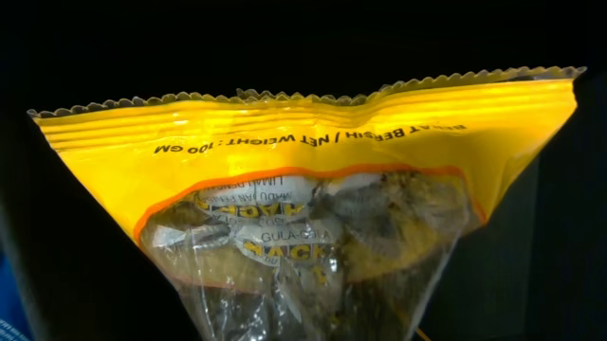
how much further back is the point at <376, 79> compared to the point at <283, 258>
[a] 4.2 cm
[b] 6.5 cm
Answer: b
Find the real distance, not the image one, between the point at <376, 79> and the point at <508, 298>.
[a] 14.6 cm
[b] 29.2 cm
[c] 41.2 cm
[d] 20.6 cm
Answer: a
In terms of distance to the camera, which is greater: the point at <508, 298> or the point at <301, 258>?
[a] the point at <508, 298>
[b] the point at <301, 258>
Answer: a
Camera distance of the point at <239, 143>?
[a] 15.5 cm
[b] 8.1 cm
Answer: b
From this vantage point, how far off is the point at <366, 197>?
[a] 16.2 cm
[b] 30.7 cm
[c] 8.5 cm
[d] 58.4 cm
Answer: c
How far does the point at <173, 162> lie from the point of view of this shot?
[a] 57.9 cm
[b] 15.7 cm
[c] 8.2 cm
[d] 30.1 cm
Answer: c
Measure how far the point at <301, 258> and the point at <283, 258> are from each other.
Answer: 0.5 cm
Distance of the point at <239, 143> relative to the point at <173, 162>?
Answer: 1.9 cm
